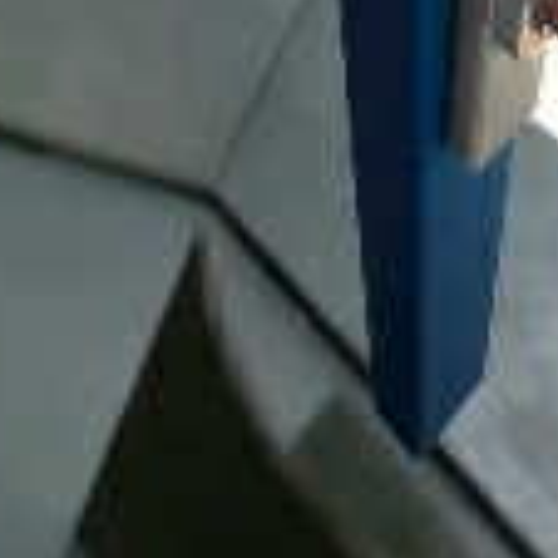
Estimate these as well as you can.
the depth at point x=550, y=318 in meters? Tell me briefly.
The photo places point x=550, y=318 at a depth of 0.437 m.

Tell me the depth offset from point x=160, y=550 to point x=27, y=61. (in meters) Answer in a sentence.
The front-to-back separation from point x=160, y=550 back to point x=27, y=61 is 0.207 m.

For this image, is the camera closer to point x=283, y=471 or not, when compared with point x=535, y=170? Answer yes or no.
Yes

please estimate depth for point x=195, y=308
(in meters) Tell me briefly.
In camera coordinates, point x=195, y=308 has a depth of 0.206 m.

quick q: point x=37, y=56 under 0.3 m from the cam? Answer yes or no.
No

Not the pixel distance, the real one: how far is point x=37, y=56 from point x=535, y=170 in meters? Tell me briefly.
The estimated distance from point x=535, y=170 to point x=37, y=56 is 0.308 m.

